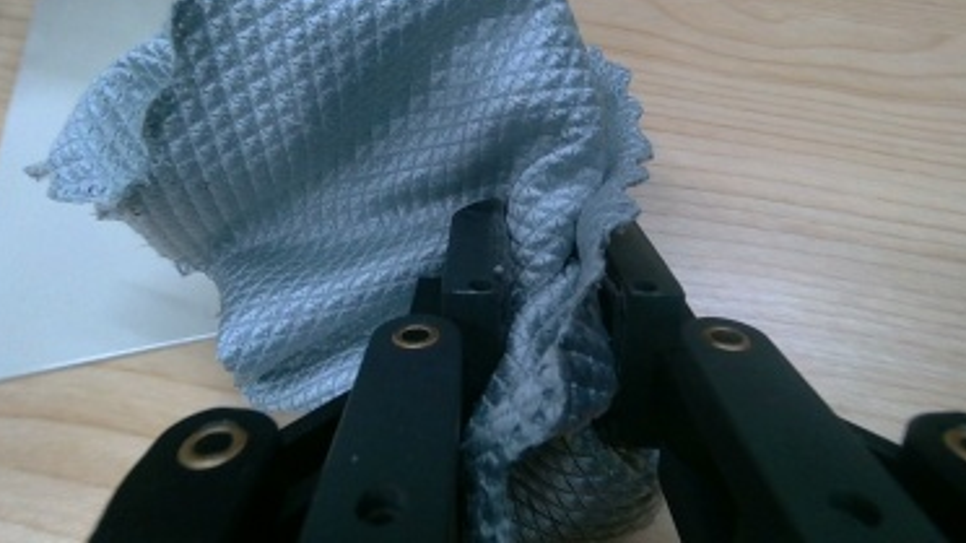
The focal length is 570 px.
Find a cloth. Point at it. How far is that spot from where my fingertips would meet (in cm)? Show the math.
Where the fingertips would meet: pixel (536, 274), depth ≈ 11.2 cm
Cloth: pixel (370, 87), depth ≈ 8.0 cm
Ahead = object depth - fingertip depth = 8.0 - 11.2 = -3.2 cm
Right of the fingertips ≈ -2.6 cm
Down from the fingertips ≈ -2.9 cm
Distance = √(ahead² + right² + down²) = √((-3.2)² + (-2.6)² + (-2.9)²) = 5.0 cm
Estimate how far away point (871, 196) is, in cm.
12.3
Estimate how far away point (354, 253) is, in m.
0.09
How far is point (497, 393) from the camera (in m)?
0.08
